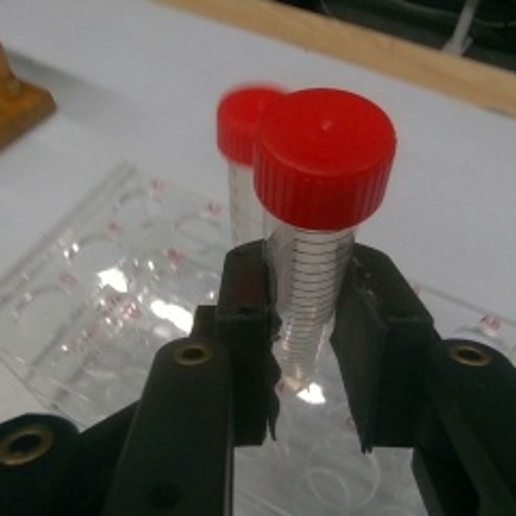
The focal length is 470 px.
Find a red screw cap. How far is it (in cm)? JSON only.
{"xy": [325, 145], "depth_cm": 5.5}
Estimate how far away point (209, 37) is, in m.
0.376
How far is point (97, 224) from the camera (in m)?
0.253
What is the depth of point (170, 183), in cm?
27.3
